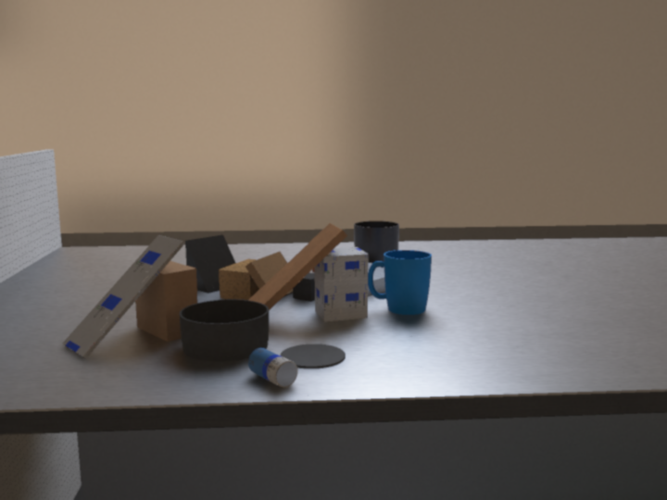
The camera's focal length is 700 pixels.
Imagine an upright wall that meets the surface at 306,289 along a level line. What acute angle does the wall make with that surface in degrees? 0°
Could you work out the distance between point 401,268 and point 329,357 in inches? 10 in
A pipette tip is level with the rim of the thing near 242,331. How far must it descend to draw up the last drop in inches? 2 in
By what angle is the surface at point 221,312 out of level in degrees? 89°
